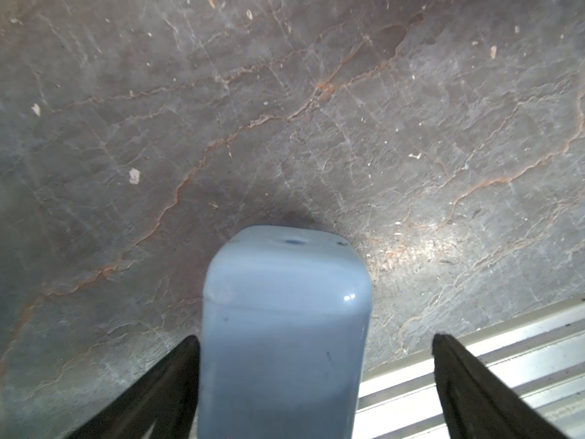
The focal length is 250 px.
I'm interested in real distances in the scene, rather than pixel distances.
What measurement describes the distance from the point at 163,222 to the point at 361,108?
5.22 inches

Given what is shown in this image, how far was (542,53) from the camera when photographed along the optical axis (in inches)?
5.32

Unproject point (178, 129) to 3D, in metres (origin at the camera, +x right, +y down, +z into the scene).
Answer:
(-0.064, -0.048, 0.145)

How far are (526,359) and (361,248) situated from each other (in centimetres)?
13.9

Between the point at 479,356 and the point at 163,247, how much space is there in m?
0.214

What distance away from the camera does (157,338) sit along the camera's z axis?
0.159 metres

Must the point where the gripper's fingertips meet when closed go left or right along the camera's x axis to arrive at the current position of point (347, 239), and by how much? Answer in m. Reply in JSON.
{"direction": "right", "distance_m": 0.026}

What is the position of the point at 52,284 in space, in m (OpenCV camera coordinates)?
(-0.138, 0.035, 0.156)

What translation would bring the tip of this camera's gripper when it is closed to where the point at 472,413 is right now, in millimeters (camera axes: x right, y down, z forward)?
(43, 4, -29)

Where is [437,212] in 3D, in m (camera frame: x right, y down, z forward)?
(0.092, -0.004, 0.147)

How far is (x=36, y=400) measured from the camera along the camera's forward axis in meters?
0.164

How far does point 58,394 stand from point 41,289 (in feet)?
0.201

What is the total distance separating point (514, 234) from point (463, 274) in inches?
1.62

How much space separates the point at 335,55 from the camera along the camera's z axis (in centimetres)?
13.8

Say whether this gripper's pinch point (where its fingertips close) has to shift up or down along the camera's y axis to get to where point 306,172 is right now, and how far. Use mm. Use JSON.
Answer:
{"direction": "up", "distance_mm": 75}

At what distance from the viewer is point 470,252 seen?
149 millimetres

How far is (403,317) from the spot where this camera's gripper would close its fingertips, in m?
0.087

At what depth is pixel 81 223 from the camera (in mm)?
152

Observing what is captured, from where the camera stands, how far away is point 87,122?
14.6 centimetres

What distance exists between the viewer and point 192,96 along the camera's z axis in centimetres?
14.3

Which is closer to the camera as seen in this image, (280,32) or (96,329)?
(280,32)

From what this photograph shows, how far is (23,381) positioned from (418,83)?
0.287 metres

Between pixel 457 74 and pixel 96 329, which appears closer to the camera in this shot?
pixel 457 74

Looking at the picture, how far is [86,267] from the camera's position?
0.507 ft
